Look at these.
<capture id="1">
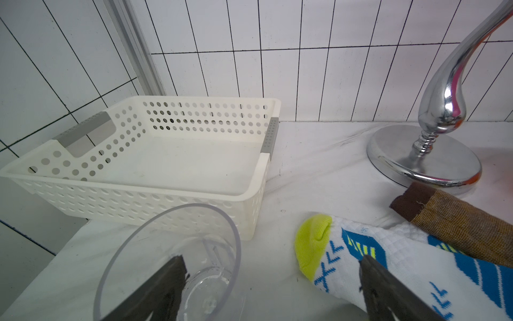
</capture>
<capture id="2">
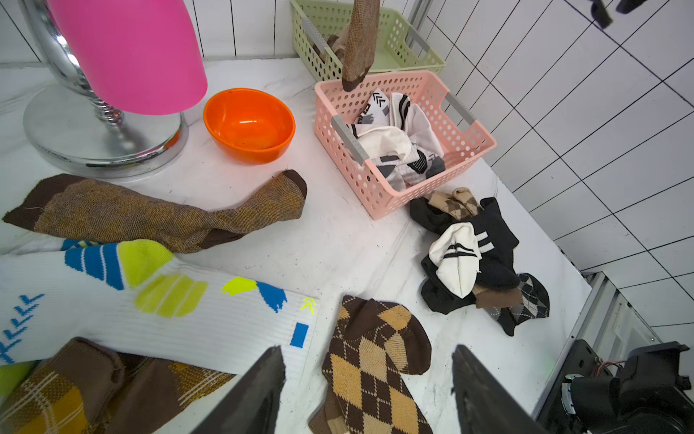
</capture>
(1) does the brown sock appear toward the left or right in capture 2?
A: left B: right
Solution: A
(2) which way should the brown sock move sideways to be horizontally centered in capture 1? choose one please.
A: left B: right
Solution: A
